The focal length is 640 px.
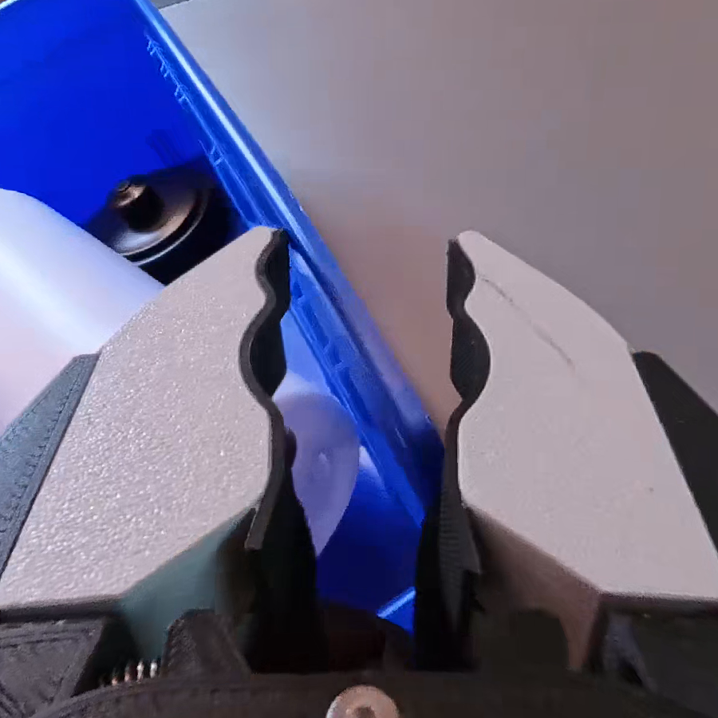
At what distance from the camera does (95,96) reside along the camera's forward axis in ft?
0.913

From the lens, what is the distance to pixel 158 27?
20.3 centimetres

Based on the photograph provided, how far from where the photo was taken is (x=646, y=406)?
84 millimetres

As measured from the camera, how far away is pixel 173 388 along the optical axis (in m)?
0.089

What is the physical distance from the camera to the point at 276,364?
0.107 meters

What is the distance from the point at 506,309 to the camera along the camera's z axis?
0.101 meters

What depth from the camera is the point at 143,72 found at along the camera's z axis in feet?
0.920

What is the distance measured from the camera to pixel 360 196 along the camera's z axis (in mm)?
279

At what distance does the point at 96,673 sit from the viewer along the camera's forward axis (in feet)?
0.202
